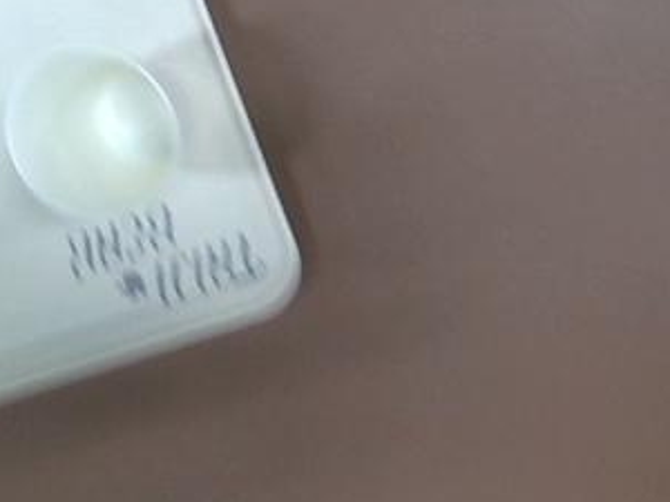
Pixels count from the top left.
What's the distance to the spot at pixel (331,59) from the camera position in cm? Return JSON.
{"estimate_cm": 45.3}
how far between the spot at pixel (195,210) and the spot at pixel (559,266)
Answer in cm. Return JSON.
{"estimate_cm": 20.0}
Give the depth of the spot at pixel (219,485) relative to the camera. Answer in cm. Return JSON.
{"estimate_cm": 52.1}
